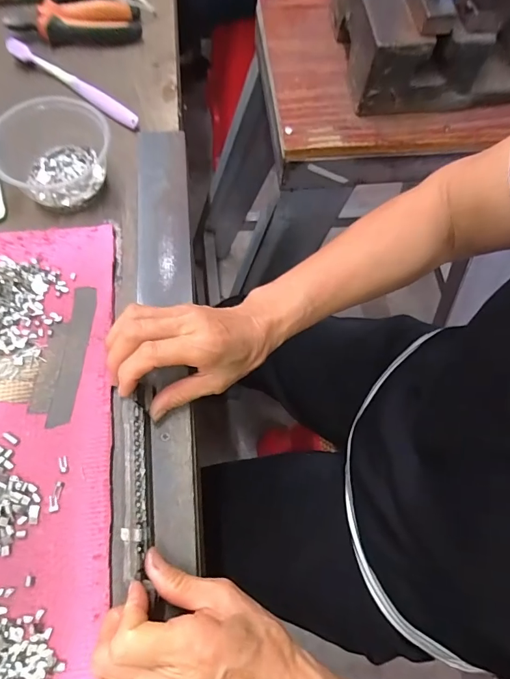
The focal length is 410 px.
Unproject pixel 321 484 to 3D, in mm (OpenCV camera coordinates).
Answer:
(80, 178, 496)

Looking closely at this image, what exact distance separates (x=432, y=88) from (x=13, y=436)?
57.4cm

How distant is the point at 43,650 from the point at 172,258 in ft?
1.032

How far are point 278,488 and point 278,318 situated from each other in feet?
0.823

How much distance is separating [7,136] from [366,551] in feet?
1.770

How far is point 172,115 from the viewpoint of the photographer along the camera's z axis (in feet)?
1.529

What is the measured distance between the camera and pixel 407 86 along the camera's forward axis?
50.9cm

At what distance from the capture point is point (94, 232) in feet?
1.261

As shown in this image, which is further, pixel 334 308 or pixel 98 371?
pixel 334 308

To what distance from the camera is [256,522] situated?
1.504ft

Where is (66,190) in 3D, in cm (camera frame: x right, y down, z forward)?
(-18.2, -14.2, 40.0)

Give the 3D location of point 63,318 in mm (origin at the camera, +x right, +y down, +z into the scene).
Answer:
(-164, -17, 345)

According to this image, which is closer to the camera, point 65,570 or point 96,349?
point 65,570

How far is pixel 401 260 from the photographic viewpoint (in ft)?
1.199

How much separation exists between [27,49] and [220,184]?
19.03 inches

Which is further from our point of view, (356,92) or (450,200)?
(356,92)

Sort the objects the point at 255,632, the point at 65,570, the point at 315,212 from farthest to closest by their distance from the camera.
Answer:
the point at 315,212
the point at 65,570
the point at 255,632

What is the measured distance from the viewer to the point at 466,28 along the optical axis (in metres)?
0.473

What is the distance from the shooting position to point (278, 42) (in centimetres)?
58.4

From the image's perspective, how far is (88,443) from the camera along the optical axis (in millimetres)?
305

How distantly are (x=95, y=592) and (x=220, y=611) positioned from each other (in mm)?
90

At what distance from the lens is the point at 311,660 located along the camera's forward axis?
250mm

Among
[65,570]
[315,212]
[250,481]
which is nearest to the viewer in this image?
[65,570]
